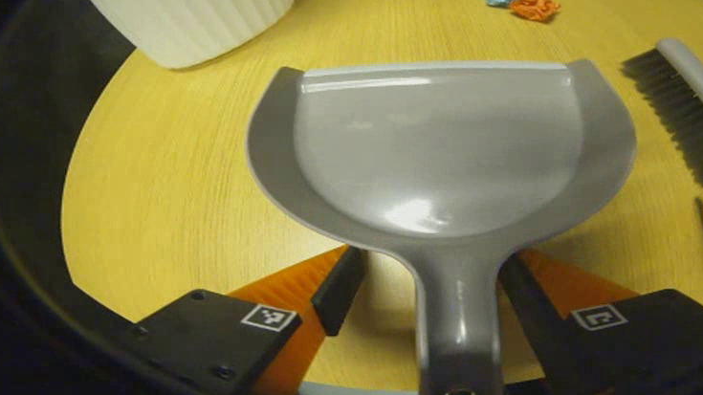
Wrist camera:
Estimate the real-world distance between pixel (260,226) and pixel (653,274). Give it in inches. It's about 10 inches.
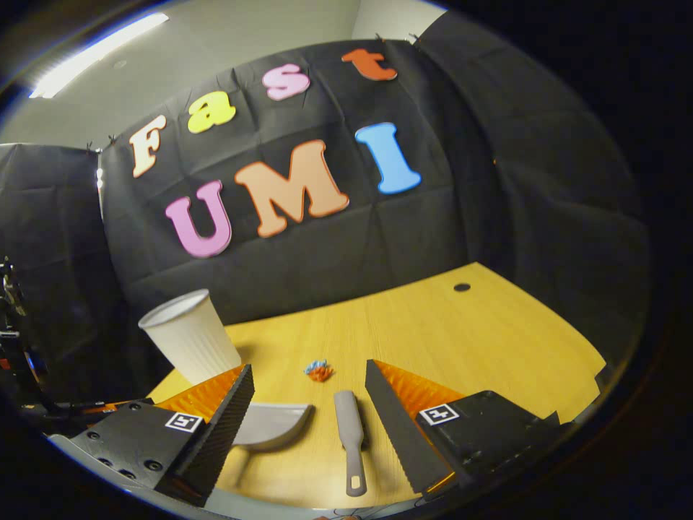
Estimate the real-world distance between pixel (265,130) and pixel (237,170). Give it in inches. It's about 8 inches.
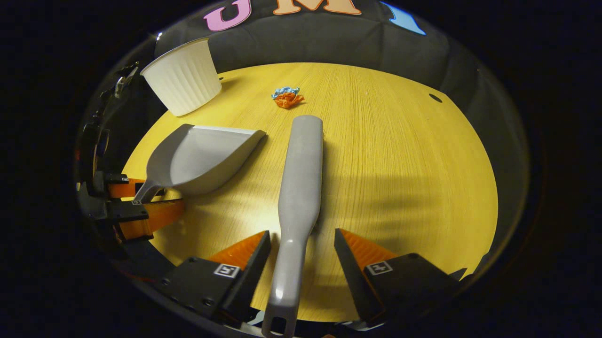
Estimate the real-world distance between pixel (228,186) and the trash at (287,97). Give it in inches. It's about 8 inches.
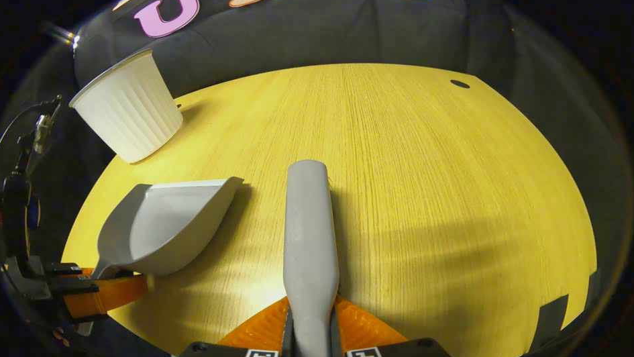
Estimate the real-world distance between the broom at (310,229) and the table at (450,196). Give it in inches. It's about 6 inches.
